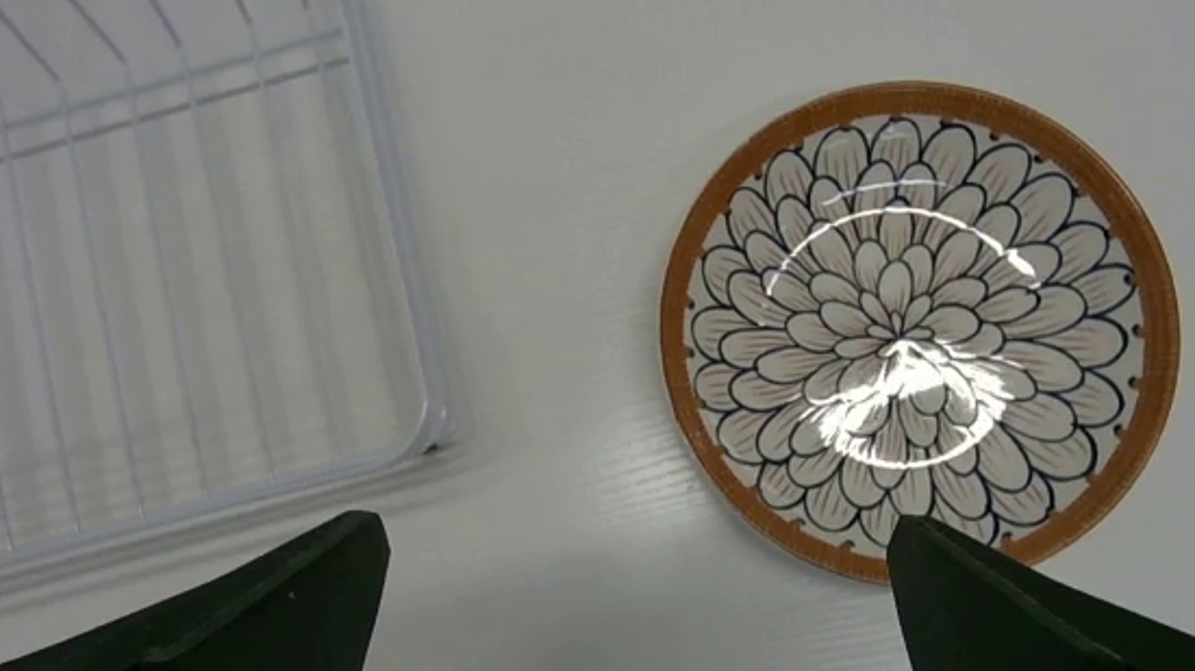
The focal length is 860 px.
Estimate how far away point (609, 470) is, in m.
0.371
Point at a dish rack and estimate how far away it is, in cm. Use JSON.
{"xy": [185, 339], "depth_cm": 39.0}
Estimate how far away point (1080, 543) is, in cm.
35.5
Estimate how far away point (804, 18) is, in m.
0.390
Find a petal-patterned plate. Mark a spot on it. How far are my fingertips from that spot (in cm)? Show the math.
Where the fingertips would meet: at (627, 534), depth ≈ 14.9 cm
Petal-patterned plate: at (920, 311), depth ≈ 36.9 cm
Forward = object depth − fingertip depth = 36.9 − 14.9 = 22.0 cm
Right of the fingertips ≈ 12.2 cm
Down from the fingertips ≈ -6.4 cm
Straight-line distance = √(forward² + right² + down²) = √(22.0² + 12.2² + (-6.4)²) = 26.0 cm
